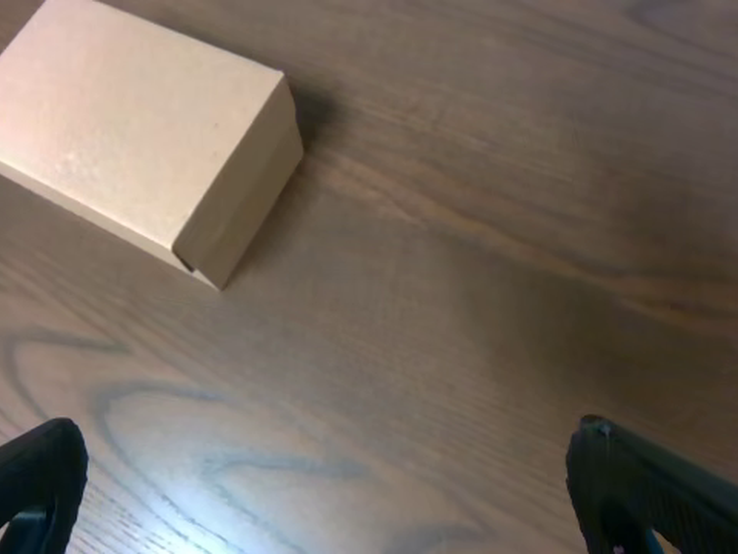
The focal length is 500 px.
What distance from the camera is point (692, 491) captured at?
0.073 meters

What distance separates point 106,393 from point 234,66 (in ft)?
0.815

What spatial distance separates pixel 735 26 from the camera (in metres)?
0.435

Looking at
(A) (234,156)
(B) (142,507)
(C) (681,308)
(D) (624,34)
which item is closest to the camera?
(A) (234,156)

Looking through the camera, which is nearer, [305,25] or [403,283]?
[403,283]

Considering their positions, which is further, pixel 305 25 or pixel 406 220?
pixel 305 25

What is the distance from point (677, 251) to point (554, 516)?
204mm

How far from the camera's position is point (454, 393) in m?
0.349

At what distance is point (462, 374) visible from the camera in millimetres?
353

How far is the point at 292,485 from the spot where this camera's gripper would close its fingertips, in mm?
264

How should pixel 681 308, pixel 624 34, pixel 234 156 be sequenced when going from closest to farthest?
pixel 234 156 → pixel 681 308 → pixel 624 34

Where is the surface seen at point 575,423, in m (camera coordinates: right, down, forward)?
(0.135, 0.097, 0.342)

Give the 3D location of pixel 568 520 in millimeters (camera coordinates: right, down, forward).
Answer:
(124, 153, 325)

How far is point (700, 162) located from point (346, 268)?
27.8cm

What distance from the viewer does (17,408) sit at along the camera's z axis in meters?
0.348

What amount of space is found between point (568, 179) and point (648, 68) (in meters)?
0.124

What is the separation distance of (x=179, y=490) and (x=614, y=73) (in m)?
0.464

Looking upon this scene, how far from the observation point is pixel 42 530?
0.257ft

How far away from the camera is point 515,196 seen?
1.286 feet

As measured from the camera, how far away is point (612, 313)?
0.363 metres

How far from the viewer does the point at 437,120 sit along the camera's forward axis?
414 mm

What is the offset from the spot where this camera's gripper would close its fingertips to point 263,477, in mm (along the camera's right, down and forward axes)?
(-63, 102, 239)

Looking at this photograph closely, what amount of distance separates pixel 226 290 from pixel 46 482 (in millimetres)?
302

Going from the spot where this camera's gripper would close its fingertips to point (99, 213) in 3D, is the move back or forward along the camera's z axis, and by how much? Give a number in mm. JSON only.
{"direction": "forward", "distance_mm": 190}

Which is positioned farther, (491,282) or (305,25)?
(305,25)

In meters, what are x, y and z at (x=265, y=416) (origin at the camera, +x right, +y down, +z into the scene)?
(-0.073, 0.098, 0.346)

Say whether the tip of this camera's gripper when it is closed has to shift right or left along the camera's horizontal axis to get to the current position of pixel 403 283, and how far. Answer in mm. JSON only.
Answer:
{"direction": "right", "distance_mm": 34}
